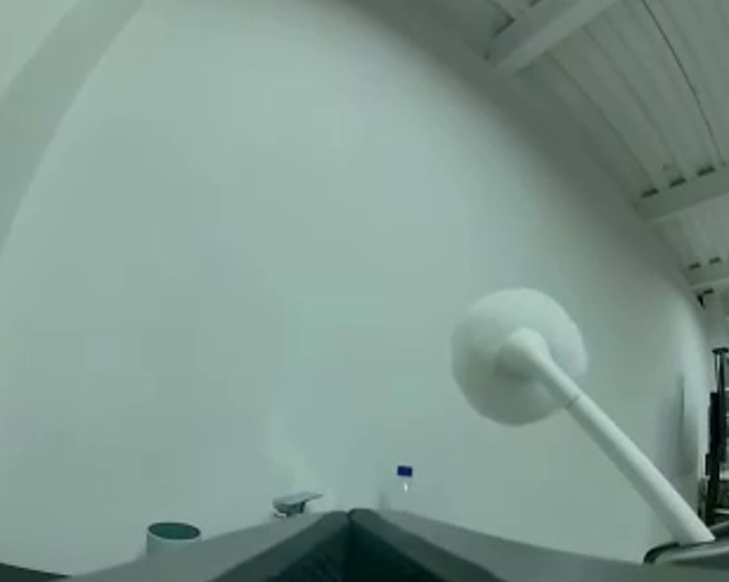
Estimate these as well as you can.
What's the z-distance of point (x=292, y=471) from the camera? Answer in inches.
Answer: Point (x=292, y=471) sits about 28.1 in away.
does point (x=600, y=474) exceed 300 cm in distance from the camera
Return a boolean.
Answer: False
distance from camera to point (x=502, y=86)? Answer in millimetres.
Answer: Approximately 1694 mm.
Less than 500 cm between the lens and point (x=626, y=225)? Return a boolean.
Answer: True
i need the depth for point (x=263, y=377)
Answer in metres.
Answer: I'd estimate 0.741 m.
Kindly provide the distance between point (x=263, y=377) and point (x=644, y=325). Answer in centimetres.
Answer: ~249.9 cm
